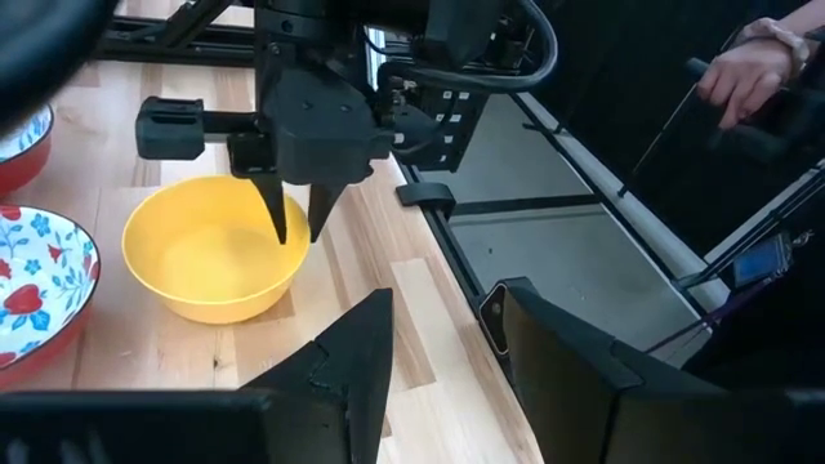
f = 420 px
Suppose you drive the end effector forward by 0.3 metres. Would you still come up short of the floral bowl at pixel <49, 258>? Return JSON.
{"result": false}
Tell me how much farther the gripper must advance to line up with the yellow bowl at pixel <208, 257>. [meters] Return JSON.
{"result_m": 0.20}
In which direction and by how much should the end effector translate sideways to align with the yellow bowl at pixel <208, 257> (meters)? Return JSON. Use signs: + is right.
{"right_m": -0.17}
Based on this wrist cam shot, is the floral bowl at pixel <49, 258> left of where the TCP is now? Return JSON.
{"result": true}
